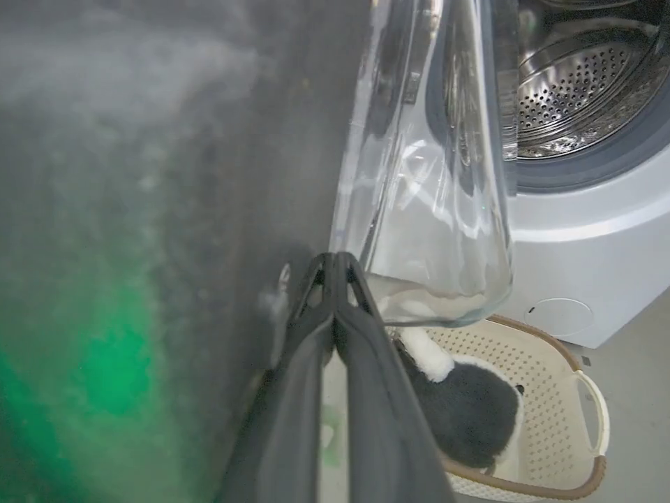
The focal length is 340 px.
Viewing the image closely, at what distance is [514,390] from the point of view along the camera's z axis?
474 mm

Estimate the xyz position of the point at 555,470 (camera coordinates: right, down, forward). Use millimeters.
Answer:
(290, 290, 438)

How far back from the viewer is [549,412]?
1.638 ft

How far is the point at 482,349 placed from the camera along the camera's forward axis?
565 millimetres

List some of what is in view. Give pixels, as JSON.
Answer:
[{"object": "green glow", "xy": [109, 362]}]

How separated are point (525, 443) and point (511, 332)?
0.556ft

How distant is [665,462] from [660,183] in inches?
18.68

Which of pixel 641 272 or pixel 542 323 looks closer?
pixel 641 272

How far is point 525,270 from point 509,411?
234 millimetres

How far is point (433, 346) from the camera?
49.6 centimetres

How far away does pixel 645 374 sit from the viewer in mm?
651

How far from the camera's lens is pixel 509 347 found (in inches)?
21.58

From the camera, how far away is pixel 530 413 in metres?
0.538

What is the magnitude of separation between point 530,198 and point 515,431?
32.9cm

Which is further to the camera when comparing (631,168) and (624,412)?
(624,412)

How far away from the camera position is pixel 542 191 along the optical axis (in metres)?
0.493

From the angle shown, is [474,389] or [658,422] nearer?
[474,389]

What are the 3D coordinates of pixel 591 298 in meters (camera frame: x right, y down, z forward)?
(0.441, 0.082, 0.571)
